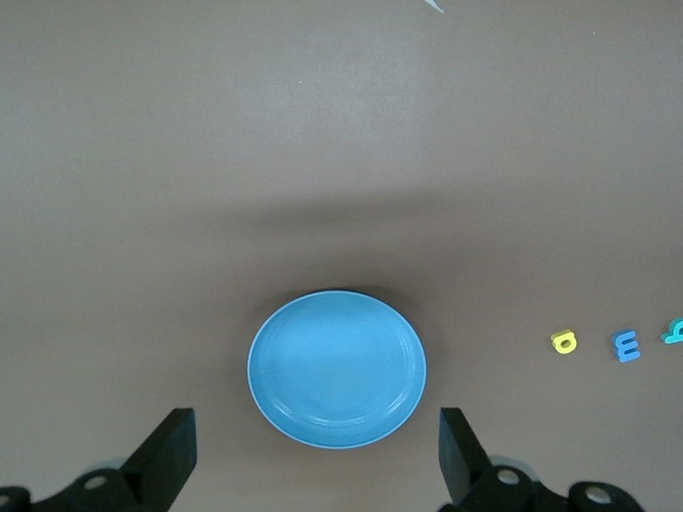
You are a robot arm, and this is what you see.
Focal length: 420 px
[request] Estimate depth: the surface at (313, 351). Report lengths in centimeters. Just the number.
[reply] 47.1
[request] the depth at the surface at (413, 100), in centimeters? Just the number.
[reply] 40.7
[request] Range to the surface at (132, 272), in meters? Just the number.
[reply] 0.452
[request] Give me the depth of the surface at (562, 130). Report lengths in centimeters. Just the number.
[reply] 41.4
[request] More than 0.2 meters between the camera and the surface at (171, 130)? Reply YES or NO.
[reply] YES
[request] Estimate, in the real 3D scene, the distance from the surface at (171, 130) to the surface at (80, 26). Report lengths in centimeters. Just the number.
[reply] 12.1
